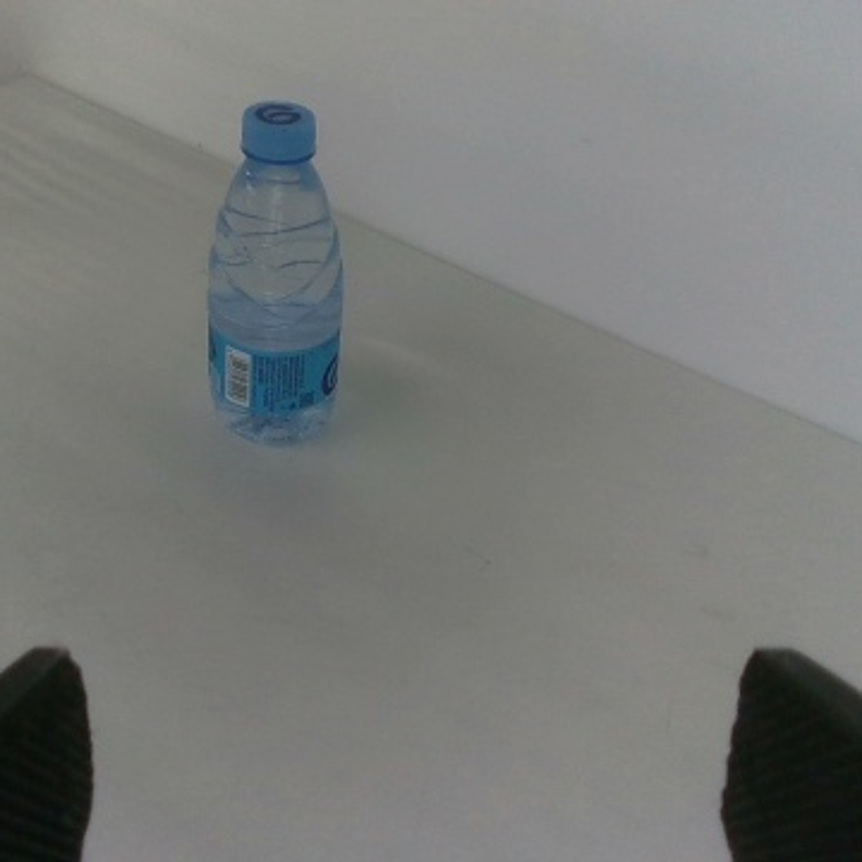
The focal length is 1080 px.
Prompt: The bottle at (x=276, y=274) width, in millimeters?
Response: roughly 62 mm

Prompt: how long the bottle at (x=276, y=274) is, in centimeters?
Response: roughly 16.4 cm

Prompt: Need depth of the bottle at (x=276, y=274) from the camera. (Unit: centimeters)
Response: roughly 48.0 cm

